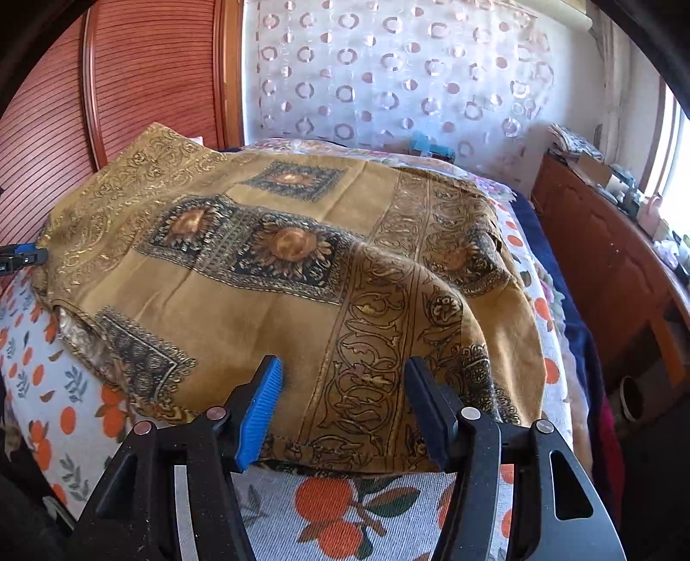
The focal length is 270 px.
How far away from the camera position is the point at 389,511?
0.104m

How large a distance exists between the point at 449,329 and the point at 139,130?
43.72 inches

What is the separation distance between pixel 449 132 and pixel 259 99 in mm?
1506

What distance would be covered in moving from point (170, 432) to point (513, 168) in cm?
228.3

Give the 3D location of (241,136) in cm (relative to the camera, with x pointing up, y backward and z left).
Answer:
(144.7, -190.4, 83.6)

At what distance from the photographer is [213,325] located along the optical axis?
140 millimetres

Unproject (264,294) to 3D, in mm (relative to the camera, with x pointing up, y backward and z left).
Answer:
(5, -147, 41)

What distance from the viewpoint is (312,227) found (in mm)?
164

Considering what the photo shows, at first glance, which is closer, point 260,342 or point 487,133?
point 260,342

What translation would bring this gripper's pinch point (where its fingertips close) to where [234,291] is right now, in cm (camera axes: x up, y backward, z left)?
(4.4, -2.2, 6.2)

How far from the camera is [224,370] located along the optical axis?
124 millimetres

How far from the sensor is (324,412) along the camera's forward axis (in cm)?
11.5

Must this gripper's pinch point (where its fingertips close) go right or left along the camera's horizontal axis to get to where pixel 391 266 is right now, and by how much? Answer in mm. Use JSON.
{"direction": "right", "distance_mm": 27}

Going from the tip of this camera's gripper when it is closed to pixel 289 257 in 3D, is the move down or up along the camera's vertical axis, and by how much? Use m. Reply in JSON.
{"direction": "up", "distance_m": 0.063}

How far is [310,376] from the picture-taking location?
0.122m

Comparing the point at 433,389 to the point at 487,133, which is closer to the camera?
the point at 433,389

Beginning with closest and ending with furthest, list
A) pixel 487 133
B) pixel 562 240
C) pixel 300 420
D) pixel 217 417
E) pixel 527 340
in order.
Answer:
pixel 217 417 → pixel 300 420 → pixel 527 340 → pixel 562 240 → pixel 487 133

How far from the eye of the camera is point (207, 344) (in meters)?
0.134

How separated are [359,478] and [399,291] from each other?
97 millimetres

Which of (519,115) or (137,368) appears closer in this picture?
(137,368)

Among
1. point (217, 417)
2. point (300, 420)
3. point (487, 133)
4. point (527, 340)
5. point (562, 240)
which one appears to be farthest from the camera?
point (487, 133)

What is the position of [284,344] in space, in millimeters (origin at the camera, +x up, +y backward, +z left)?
(-19, -128, 26)

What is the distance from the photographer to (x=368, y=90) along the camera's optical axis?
148.0 centimetres

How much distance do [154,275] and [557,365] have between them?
0.308 m

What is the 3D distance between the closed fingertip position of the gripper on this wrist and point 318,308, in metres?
0.037

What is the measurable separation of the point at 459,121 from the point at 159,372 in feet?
7.006

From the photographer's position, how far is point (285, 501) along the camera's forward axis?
0.345 feet
